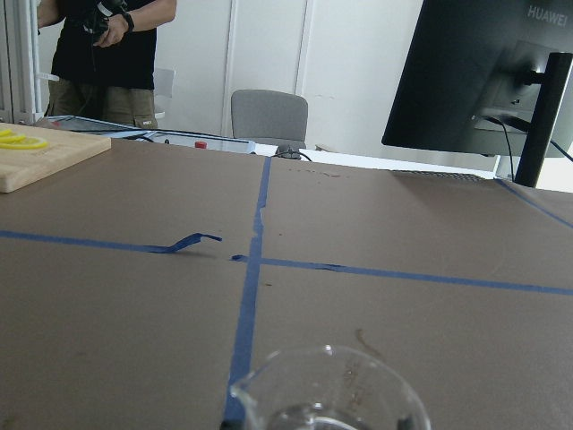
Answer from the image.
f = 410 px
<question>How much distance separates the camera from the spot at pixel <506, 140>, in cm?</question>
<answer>84.1 centimetres</answer>
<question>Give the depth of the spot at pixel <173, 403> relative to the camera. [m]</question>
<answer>0.183 metres</answer>
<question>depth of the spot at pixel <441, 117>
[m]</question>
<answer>0.767 metres</answer>
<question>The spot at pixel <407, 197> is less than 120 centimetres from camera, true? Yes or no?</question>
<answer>yes</answer>
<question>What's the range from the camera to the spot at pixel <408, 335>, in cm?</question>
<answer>25.6 centimetres</answer>
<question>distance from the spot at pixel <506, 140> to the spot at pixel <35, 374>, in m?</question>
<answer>0.889 metres</answer>
